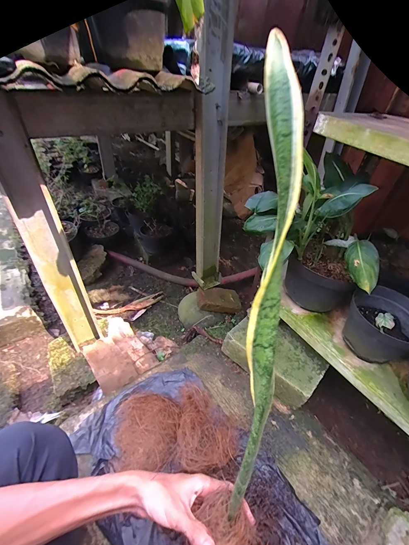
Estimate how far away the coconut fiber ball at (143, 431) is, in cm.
55.9
